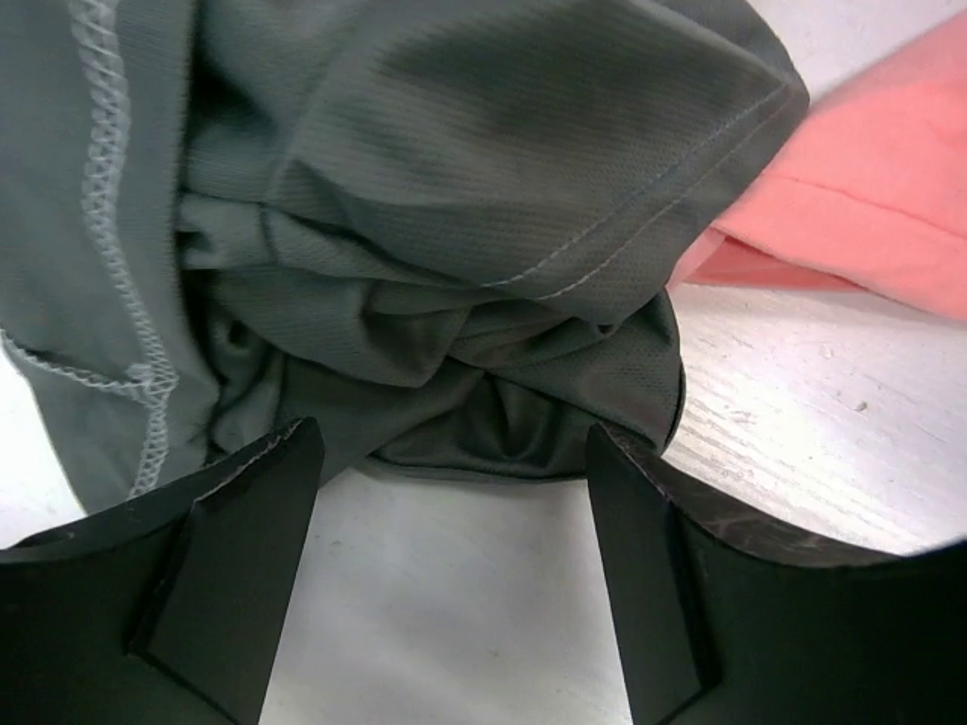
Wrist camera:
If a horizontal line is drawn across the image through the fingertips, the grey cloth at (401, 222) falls above it.
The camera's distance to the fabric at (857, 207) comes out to 142 mm.
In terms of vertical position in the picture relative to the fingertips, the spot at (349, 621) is further down.
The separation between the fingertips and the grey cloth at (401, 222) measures 64 mm.
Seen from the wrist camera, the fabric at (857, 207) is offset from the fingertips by 98 mm right.
